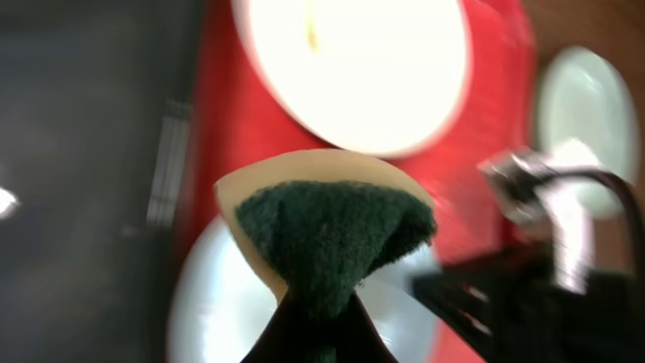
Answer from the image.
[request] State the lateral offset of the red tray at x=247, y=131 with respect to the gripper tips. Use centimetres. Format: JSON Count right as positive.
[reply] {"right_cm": -4.7}
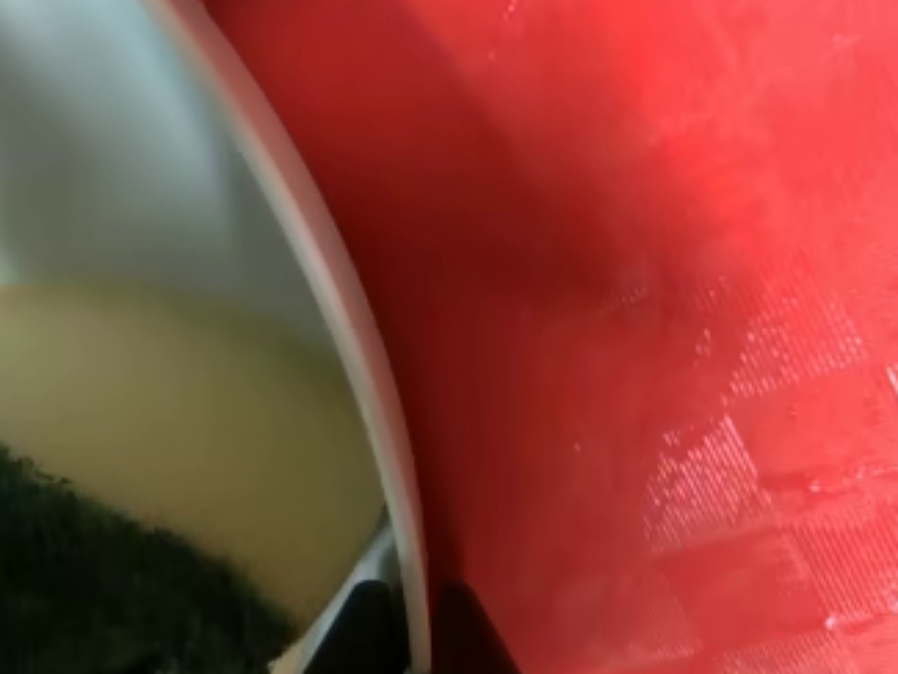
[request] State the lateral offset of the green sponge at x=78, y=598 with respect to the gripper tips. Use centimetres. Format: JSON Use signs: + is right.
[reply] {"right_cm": -2.9}
